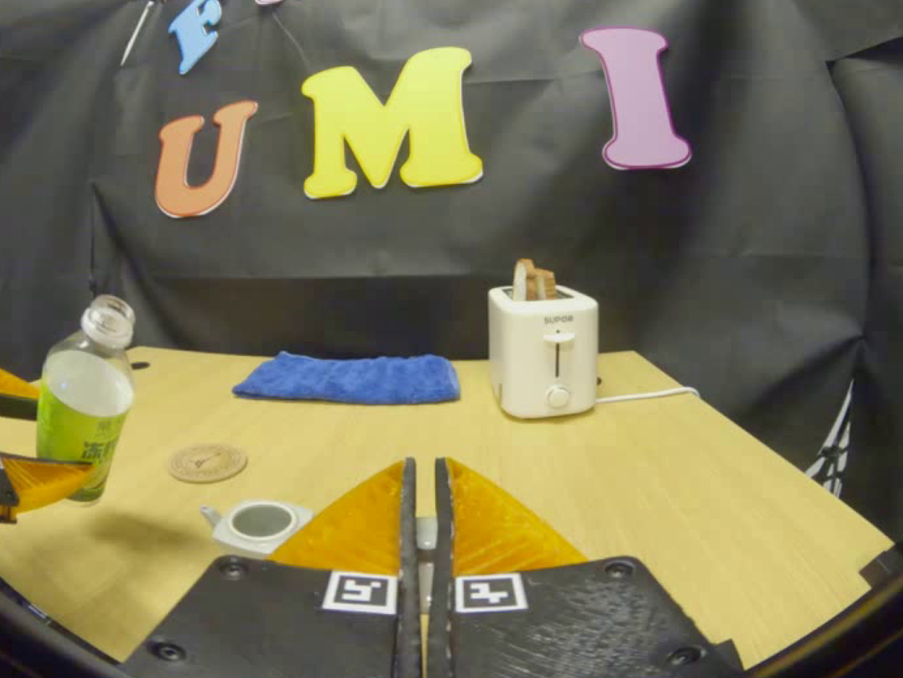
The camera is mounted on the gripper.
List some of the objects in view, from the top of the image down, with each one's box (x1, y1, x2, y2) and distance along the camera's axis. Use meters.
1. yellow letter M: [302, 47, 482, 198]; 0.728 m
2. orange letter U: [155, 100, 258, 219]; 0.873 m
3. white toaster: [489, 286, 598, 419]; 0.477 m
4. blue towel: [233, 352, 460, 404]; 0.636 m
5. round wooden coaster: [168, 443, 248, 484]; 0.373 m
6. white cup: [199, 499, 313, 557]; 0.211 m

